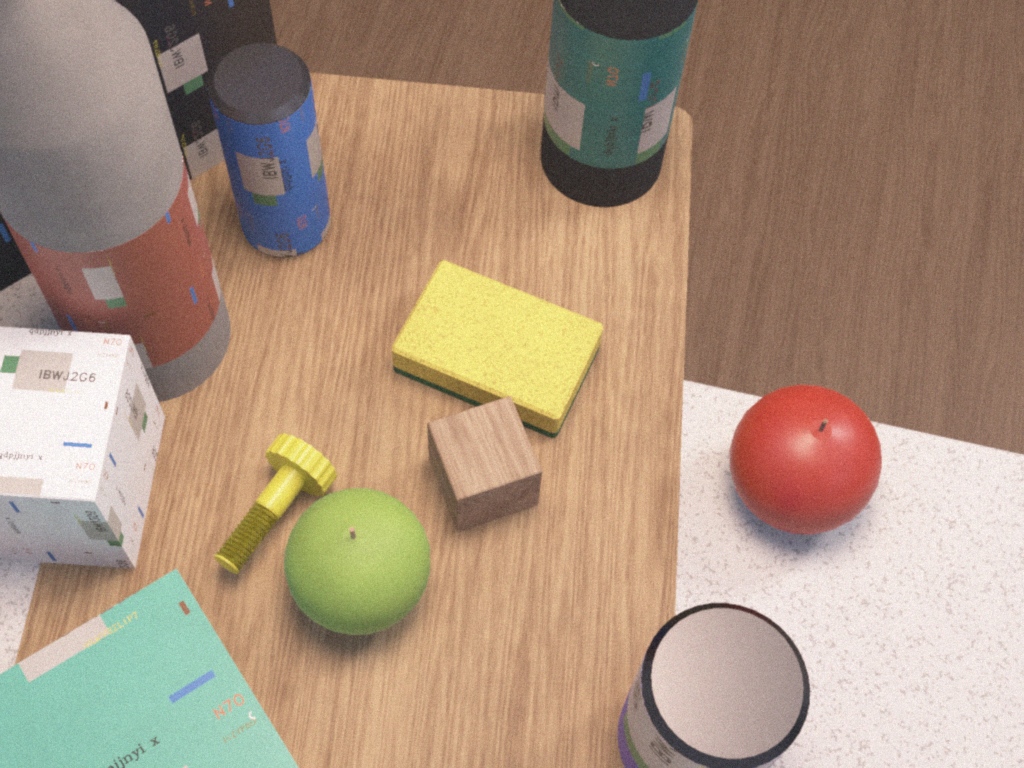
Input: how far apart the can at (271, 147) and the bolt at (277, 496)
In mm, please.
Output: about 182 mm
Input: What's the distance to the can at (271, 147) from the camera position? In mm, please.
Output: about 723 mm
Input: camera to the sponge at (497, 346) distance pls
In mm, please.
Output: about 767 mm
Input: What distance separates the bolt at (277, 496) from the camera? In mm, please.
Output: about 723 mm
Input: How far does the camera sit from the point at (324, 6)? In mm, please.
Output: about 1805 mm
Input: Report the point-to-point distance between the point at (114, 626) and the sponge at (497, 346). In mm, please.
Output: about 249 mm
